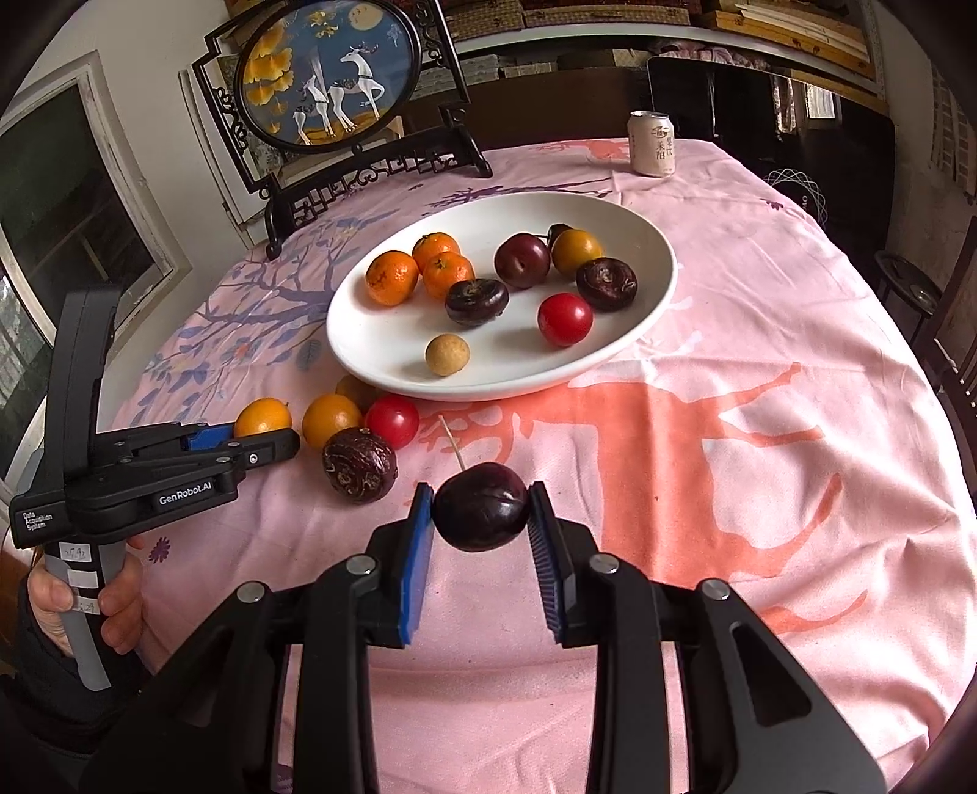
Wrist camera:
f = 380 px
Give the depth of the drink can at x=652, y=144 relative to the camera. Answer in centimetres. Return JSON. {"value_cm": 36.5}
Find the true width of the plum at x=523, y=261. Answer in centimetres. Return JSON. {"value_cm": 4.0}
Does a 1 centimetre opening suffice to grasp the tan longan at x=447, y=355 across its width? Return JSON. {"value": false}
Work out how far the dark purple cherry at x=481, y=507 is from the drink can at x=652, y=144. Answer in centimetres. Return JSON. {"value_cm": 49.3}
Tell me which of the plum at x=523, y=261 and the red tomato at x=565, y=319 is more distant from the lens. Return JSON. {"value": "plum"}
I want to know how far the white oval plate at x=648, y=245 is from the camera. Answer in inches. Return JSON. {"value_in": 9.4}
